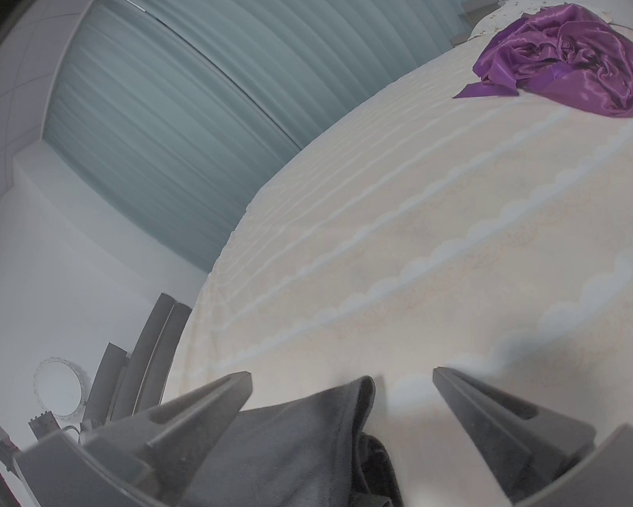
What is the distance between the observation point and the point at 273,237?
1.349ft

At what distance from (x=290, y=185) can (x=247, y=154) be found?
1030mm

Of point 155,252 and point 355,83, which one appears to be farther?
point 155,252

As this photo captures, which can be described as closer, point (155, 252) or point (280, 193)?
point (280, 193)

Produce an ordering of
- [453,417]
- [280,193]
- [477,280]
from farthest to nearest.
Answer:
[280,193], [477,280], [453,417]

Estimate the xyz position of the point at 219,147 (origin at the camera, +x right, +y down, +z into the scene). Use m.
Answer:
(-0.729, -0.794, 1.375)

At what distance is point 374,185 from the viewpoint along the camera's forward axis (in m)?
0.26

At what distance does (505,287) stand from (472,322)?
0.03 metres

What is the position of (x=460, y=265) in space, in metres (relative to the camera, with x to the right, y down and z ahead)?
(0.093, 0.006, 0.113)

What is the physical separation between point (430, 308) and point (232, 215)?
1.87m

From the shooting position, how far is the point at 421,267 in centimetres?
13.4

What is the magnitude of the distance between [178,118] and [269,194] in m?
1.16

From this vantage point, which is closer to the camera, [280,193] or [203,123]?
[280,193]

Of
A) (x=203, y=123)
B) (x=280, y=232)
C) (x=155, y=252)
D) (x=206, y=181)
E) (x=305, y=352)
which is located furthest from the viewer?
(x=155, y=252)

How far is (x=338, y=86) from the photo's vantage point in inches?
43.86

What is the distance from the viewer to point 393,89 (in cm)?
66.2

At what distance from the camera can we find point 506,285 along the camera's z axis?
3.32 inches

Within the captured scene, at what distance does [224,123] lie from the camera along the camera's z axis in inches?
49.85

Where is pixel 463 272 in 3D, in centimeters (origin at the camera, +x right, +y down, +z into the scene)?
(9.3, 1.1, 10.9)

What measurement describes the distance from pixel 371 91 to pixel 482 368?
155.8cm

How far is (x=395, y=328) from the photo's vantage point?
121mm

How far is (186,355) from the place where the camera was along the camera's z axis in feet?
1.28

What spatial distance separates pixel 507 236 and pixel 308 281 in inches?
7.39
